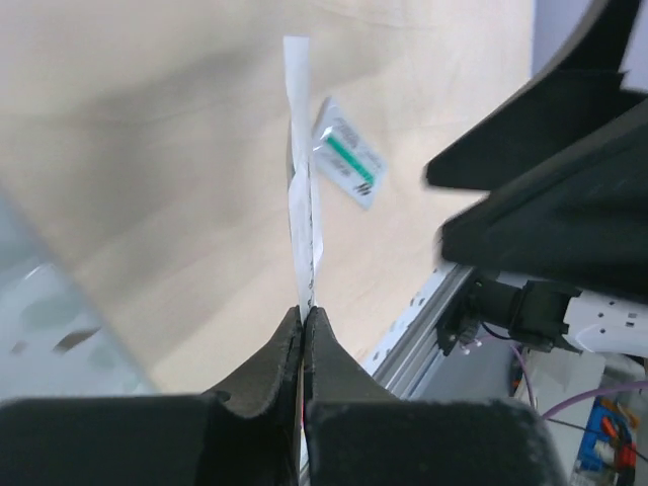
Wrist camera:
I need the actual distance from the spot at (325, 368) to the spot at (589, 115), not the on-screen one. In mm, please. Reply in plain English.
My estimate is 165 mm.
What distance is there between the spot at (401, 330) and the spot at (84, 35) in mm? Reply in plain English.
Roughly 393 mm in a straight line.
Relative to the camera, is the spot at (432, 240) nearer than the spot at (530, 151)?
nope
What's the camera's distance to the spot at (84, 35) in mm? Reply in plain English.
Its depth is about 158 mm.
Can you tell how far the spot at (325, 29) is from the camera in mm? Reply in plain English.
254 mm, roughly.
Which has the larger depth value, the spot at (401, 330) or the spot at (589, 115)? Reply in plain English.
The spot at (401, 330) is farther.
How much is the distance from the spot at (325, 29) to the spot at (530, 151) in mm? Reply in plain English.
About 154 mm.
